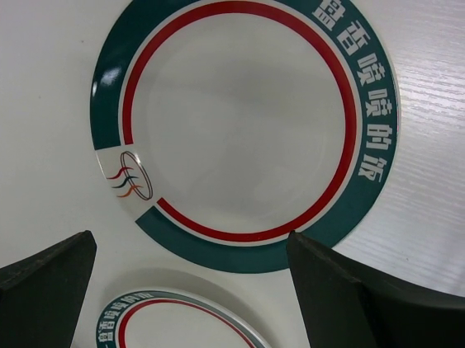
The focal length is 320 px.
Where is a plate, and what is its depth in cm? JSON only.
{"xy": [245, 115], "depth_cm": 21.2}
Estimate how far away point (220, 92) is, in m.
0.213
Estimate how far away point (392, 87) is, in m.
0.164
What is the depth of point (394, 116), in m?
0.168
